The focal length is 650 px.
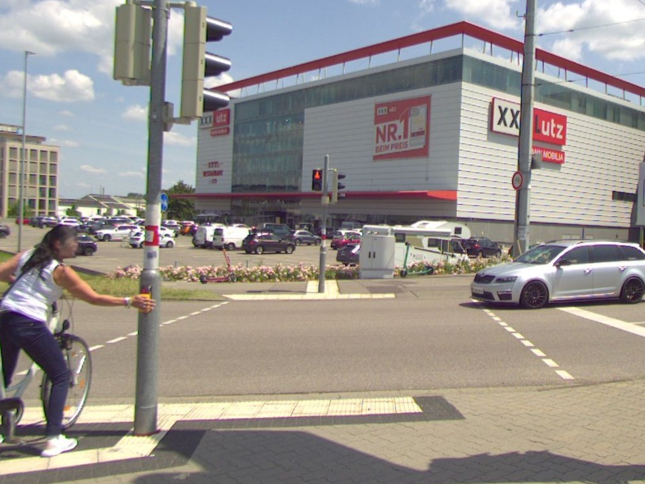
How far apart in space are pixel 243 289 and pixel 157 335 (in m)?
7.49

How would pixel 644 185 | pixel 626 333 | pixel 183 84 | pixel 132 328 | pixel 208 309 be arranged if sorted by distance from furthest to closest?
pixel 644 185
pixel 208 309
pixel 132 328
pixel 626 333
pixel 183 84

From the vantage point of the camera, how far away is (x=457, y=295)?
1645 cm

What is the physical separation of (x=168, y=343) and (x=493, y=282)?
24.5 ft

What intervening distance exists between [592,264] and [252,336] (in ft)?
27.0

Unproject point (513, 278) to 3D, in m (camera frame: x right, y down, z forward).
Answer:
(4.13, 0.76, 13.72)

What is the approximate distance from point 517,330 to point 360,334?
2.51 m

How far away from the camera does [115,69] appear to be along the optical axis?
5.07 meters

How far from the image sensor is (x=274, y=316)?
12.5 meters

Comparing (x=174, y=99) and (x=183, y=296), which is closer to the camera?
(x=174, y=99)

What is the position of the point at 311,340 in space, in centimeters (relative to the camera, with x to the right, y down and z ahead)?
(-15, 136, 948)

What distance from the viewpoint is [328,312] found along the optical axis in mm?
12968

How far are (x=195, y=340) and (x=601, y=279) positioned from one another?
30.0 ft

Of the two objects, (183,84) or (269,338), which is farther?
(269,338)

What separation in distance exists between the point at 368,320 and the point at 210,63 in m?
7.34

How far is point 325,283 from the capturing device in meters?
19.0

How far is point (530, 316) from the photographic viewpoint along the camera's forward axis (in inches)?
466

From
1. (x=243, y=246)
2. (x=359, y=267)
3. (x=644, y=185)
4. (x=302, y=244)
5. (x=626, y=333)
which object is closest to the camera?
(x=626, y=333)

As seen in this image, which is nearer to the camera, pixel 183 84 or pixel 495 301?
pixel 183 84

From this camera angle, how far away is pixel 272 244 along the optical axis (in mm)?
53473

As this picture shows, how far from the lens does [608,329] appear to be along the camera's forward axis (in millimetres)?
10080

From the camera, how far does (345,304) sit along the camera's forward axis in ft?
47.9

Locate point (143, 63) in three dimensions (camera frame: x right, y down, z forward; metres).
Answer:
(-1.35, -1.31, 5.09)
